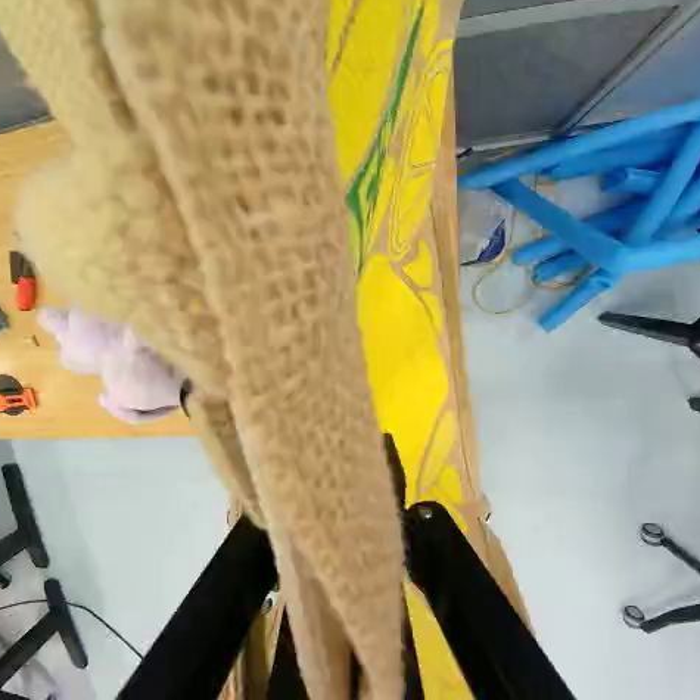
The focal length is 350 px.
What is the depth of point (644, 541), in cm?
129.7
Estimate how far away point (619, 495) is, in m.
1.30
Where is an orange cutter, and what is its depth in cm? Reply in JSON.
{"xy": [12, 397], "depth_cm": 74.5}
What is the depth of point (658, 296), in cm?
115.2
